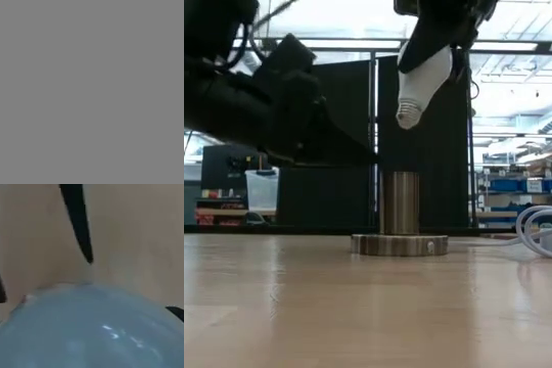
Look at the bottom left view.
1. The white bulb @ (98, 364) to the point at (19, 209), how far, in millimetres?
258 millimetres
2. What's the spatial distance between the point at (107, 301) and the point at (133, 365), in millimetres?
16 millimetres
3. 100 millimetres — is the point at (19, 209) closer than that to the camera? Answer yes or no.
no
